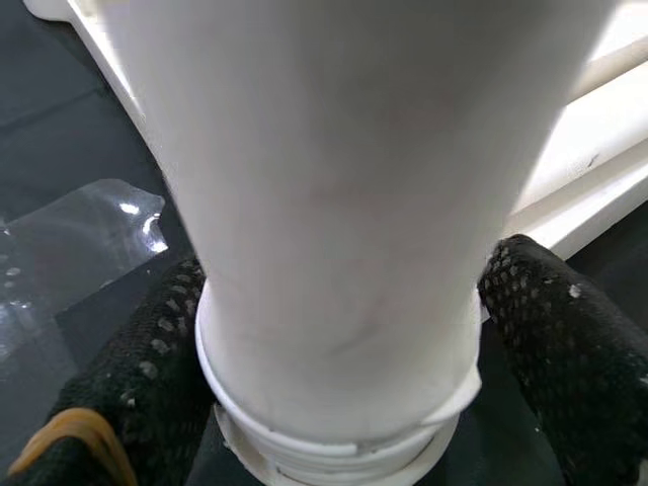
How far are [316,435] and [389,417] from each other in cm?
1.1

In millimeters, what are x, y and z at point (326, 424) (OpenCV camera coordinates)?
(0, 28, 60)

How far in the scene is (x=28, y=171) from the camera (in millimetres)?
182

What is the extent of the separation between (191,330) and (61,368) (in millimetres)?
97

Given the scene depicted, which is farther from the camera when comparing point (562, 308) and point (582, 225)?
point (582, 225)

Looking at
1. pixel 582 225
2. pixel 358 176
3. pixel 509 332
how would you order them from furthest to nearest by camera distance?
1. pixel 582 225
2. pixel 509 332
3. pixel 358 176

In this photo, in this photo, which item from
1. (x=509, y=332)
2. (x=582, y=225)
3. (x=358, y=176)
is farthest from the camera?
(x=582, y=225)

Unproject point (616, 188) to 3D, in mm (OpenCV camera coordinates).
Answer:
(88, -13, 123)

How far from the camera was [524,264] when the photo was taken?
0.08 m

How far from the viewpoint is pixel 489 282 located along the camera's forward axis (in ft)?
0.28

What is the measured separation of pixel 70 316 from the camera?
142 millimetres

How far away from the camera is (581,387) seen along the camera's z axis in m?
0.06

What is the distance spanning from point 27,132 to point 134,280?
0.362ft

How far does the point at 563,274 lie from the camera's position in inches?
2.79

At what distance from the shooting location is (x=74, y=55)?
0.24m

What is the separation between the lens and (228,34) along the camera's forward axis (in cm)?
4.6

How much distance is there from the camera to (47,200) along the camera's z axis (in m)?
0.17

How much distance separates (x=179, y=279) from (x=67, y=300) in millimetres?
102

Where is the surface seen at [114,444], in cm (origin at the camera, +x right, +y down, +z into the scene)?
(-2.7, 2.7, 5.2)

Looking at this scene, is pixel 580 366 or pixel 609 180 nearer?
pixel 580 366

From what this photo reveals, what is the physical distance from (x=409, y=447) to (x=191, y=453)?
1.35 inches

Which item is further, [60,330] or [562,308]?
[60,330]
